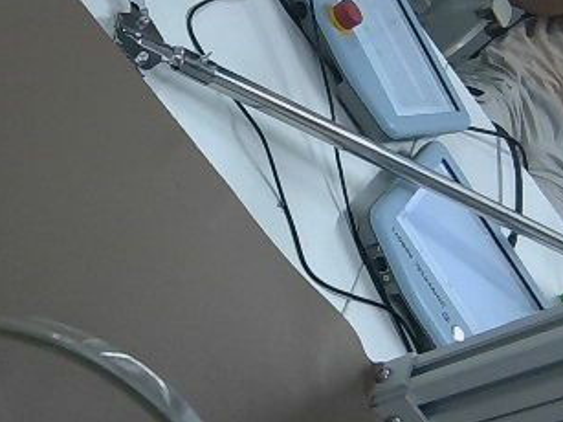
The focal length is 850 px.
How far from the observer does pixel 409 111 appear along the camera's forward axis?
827 mm

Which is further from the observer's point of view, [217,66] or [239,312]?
[217,66]

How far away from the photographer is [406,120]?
814 millimetres

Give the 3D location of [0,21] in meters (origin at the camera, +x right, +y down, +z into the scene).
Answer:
(-0.126, -0.085, 0.370)

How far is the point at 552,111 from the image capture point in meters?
1.701

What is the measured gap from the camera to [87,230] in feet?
1.176

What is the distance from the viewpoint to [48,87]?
0.375m

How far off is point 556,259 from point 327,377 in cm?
60.8

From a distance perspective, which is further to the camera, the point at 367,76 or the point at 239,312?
the point at 367,76

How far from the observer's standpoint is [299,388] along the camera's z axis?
42.0cm

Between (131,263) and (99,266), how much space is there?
1.8cm

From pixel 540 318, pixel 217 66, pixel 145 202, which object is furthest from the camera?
pixel 217 66

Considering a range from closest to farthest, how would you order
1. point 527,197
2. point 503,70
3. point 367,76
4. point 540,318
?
point 540,318 < point 367,76 < point 527,197 < point 503,70

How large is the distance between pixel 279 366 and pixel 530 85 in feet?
4.661

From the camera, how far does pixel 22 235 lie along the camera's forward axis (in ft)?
1.085

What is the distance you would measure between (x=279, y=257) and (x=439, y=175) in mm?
340

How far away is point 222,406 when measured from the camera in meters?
0.376

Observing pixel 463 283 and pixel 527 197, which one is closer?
pixel 463 283

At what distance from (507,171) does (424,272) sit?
36.5 cm

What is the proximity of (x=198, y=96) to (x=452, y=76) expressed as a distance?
474 mm

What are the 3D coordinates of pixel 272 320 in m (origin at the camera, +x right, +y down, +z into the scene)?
(-0.005, 0.054, 0.426)

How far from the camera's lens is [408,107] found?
2.729ft

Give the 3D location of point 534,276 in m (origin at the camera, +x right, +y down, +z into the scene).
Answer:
(0.260, 0.066, 0.914)
